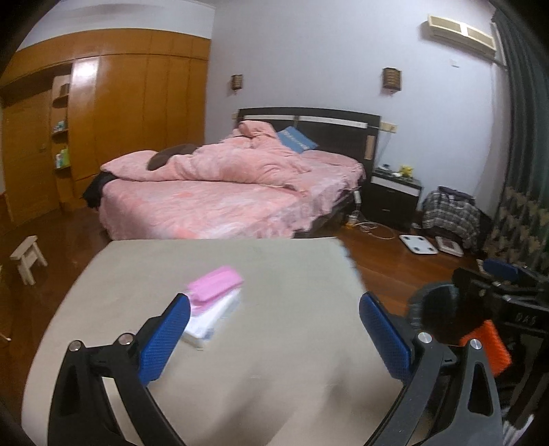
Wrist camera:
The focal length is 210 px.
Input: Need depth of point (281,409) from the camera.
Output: About 6.6 inches.
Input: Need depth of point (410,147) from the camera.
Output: About 65.5 inches.
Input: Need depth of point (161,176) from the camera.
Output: About 41.7 inches.
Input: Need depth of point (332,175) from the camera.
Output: About 57.1 inches.
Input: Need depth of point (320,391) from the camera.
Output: About 7.4 inches.
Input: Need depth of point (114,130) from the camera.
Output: About 76.2 inches.
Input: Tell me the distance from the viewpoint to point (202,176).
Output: About 41.2 inches.
